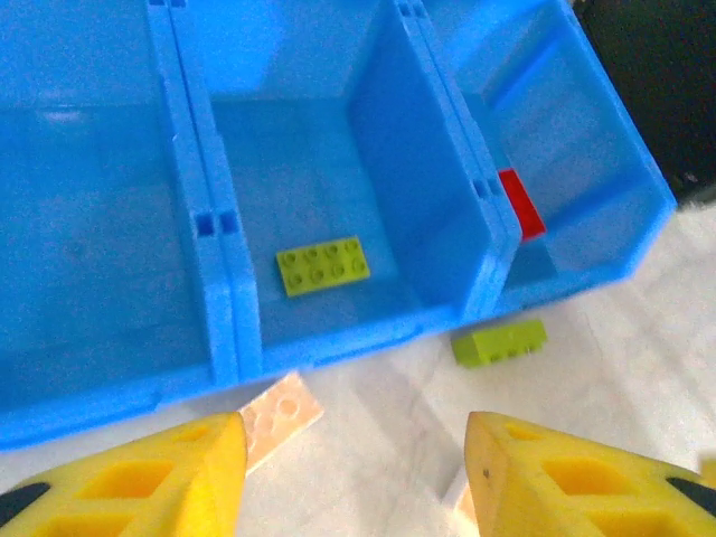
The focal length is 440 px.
The flat green lego near x=324, y=265 is on the left or the right of the end effector?
1. left
2. right
Answer:
1. left
Estimate how far the beige lego near x=274, y=416 sits to the left or right of the gripper tips.
1. 1.8 inches to the right
2. 1.8 inches to the left
Answer:
2. 1.8 inches to the left
Is the green brick near x=499, y=341 on the left or right of the gripper as seen in the photo?
1. left
2. right
Answer:
2. right
How far across, left or right, is the blue bin near x=224, y=291 from the jaws?
1. 2.2 inches to the left
2. 2.2 inches to the right
Answer:
1. 2.2 inches to the left
how far forward along the approach axis is the beige lego near x=274, y=416 relative to the finger tips
1. 5.1 inches
2. 3.0 inches
Answer:
1. 5.1 inches
